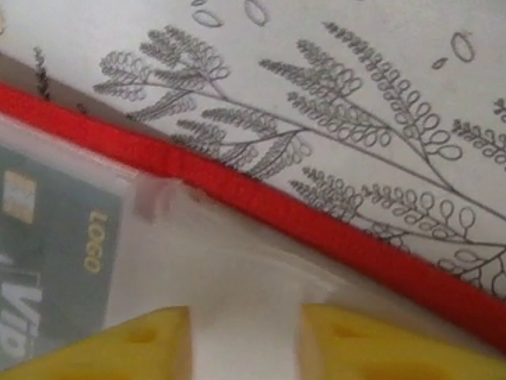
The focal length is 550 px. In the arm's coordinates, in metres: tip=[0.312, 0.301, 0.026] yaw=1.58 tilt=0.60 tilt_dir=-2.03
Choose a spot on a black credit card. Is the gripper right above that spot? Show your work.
Black credit card: at (20, 243)
Where the gripper would land: (261, 318)
Offset right in the picture ≈ -0.059 m
Offset up in the picture ≈ 0.004 m
Picture right, in the arm's axes = (cos(yaw), sin(yaw)) = (cos(1.58), sin(1.58)) = (-0.009, 1.000)
Picture up, in the arm's axes = (-sin(yaw), cos(yaw)) = (-1.000, -0.009)
Move = offset right × picture right + offset up × picture up = -0.059 × (-0.009, 1.000) + 0.004 × (-1.000, -0.009) = (-0.003, -0.059) m
New position = tip + move = (0.312, 0.301) + (-0.003, -0.059) = (0.309, 0.242) m
Distance to move = √((-0.003)² + (-0.059)²) = 0.059 m
Lined up (within 0.02 m)? 0.059 ≥ 0.02, so no
